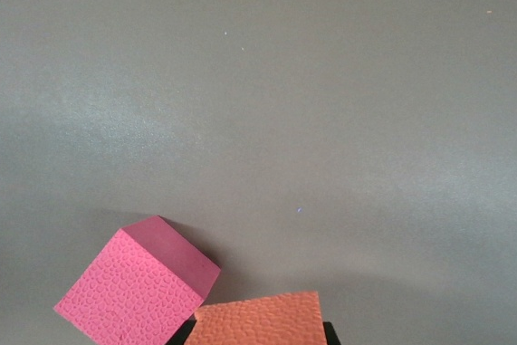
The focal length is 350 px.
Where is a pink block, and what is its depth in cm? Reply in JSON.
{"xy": [148, 281], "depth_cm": 18.9}
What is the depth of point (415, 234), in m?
0.25
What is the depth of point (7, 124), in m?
0.24
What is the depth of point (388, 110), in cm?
23.7
